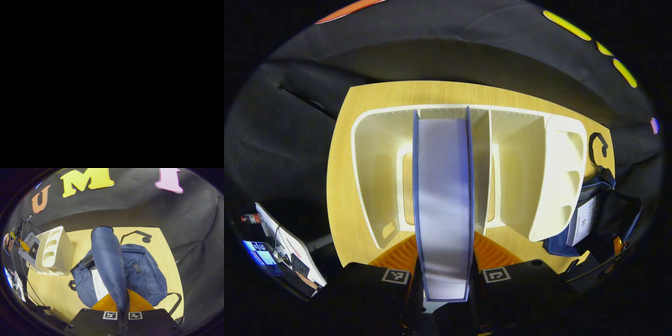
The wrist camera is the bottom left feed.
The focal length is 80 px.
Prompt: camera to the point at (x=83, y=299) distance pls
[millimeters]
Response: 294 mm.

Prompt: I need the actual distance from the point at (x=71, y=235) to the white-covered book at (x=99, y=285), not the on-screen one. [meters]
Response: I'd say 0.539 m.

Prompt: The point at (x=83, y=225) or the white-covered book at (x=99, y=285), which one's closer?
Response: The white-covered book at (x=99, y=285) is closer to the camera.

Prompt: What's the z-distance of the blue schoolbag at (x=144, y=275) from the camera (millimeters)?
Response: 315 mm.

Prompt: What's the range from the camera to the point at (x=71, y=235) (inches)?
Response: It's about 25.0 in away.

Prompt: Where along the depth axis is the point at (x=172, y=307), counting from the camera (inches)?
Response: I'd say 9.0 in.

